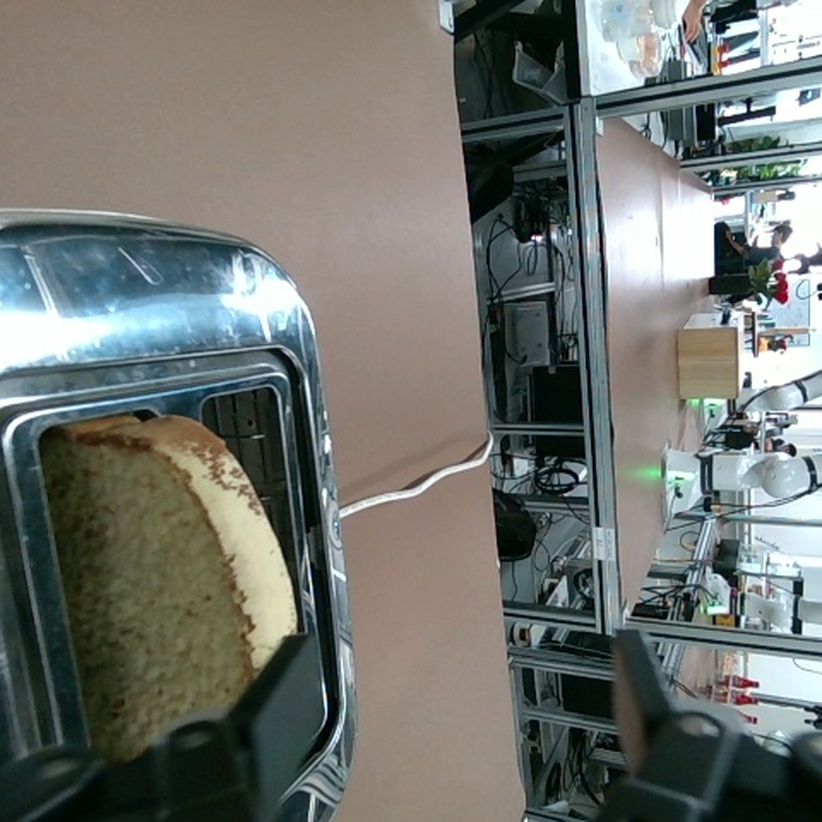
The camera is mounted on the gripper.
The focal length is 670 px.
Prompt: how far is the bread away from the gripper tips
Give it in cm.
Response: 8.4

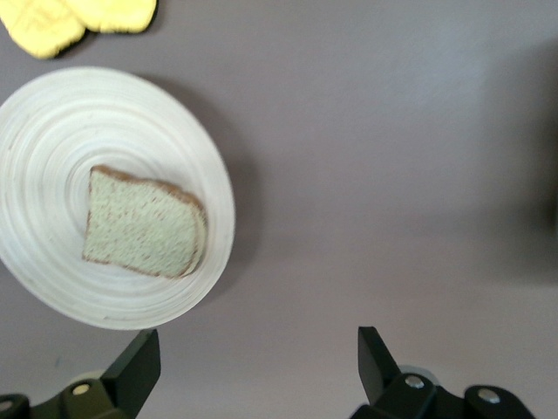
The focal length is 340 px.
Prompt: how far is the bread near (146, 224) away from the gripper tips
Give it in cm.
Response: 26.7

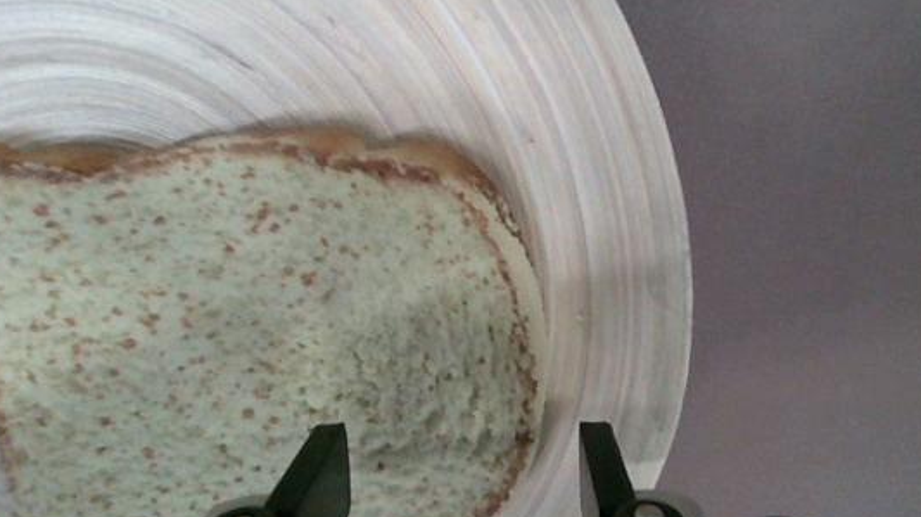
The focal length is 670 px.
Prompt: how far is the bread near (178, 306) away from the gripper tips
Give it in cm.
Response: 7.8

